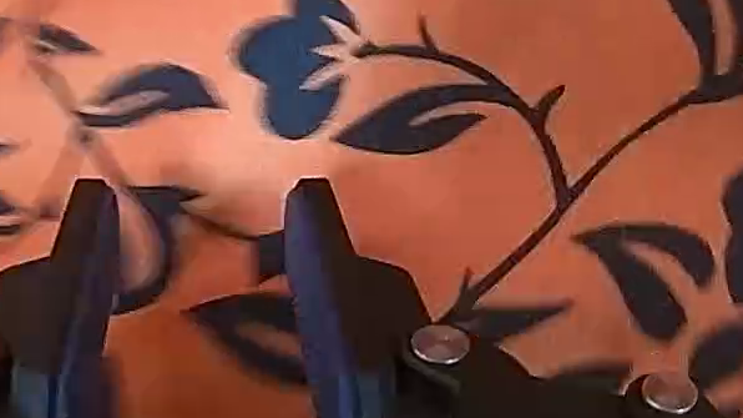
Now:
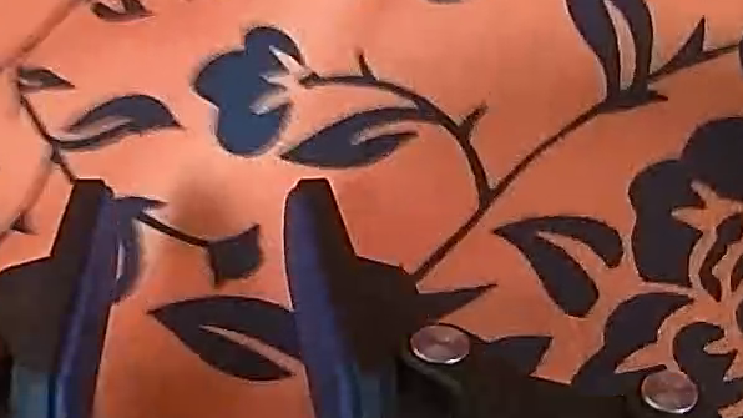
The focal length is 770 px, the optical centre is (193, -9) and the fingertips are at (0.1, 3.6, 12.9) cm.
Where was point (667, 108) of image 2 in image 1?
out of view
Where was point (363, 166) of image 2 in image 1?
[421, 153]
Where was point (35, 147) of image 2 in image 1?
[61, 123]
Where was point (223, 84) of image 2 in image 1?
[266, 54]
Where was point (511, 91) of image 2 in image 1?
[594, 72]
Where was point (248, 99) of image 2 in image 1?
[296, 73]
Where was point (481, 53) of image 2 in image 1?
[561, 25]
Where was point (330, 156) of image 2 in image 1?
[389, 141]
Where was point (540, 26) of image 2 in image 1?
out of view
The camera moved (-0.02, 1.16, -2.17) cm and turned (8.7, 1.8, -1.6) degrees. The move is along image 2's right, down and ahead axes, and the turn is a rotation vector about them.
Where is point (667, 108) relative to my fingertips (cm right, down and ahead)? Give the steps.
In image 1: out of view, so can't triangulate
Depth ≈ 10.4 cm
Right of the camera ≈ 7.5 cm
Down from the camera ≈ 1.8 cm
From the fingertips = (right, down, depth) - fingertips = (7.5, 1.8, 10.4) - (0.1, 3.6, 12.9) = (7.4, -1.8, -2.5) cm
Would the fingertips close on that exact spot? no
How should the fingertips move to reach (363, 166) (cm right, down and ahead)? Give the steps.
In image 1: (421, 153)
Lens distortion: small
Without the rotation = (421, 153) rotated by (-8.7, -1.8, 1.6) degrees = (398, 284)
Parallax in y = 284 - 166 = 118 px
Pixels from centre = 284 - (-9) = 293 px
Depth = (focal length · move down - pixels from centre · move ahead) / parallax = (770 · 1.16 - 293 · (-2.17)) / 118 = (893.2 - (-635.81)) / 118 = 1529.01 / 118 = 13.0 cm
Right of the camera ≈ 3.0 cm
Down from the camera ≈ 3.1 cm
From the fingertips = (right, down, depth) - fingertips = (3.0, 3.1, 13.0) - (0.1, 3.6, 12.9) = (2.9, -0.5, 0.1) cm
Would the fingertips close on that exact spot? maybe
